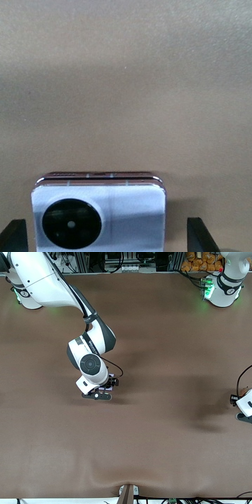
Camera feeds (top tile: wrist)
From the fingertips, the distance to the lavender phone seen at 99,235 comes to 1.6 cm.
